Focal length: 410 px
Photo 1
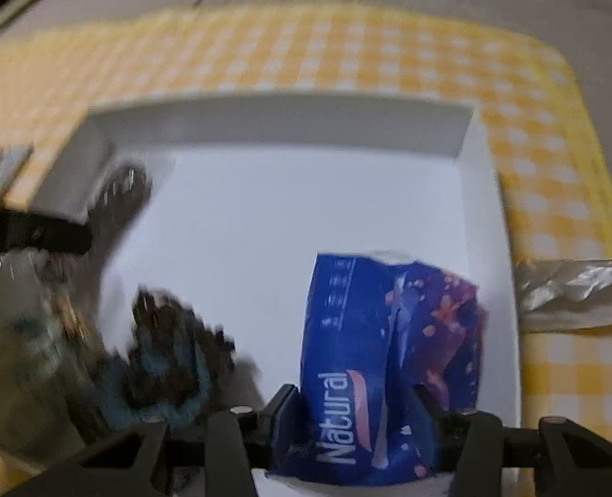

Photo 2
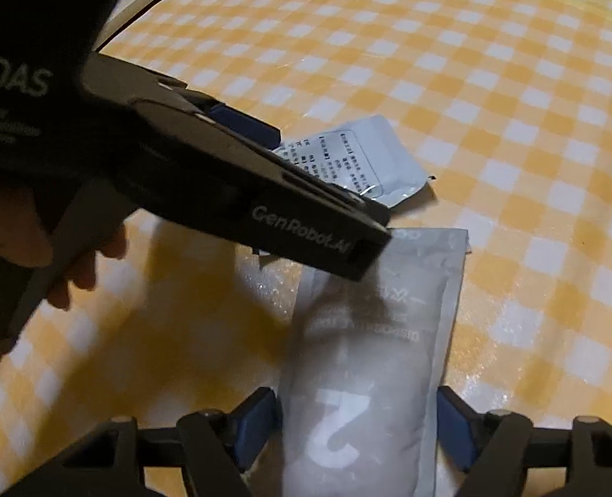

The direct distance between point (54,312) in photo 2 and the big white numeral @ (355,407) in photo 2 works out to 19.6 centimetres.
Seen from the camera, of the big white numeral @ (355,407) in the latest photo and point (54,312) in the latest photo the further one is point (54,312) in the latest photo.
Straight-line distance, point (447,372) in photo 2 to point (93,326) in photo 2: 18.9 centimetres.
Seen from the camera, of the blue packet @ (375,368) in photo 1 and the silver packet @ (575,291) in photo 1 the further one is the silver packet.
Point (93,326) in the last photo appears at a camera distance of 20.6 centimetres.
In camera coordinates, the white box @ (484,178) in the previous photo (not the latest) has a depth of 23.4 centimetres.
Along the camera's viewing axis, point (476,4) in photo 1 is 46.1 centimetres out.
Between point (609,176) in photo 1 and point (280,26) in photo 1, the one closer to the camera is point (609,176) in photo 1.
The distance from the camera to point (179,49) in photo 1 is 44.7 centimetres.
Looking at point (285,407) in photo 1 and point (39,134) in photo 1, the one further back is point (39,134) in photo 1.
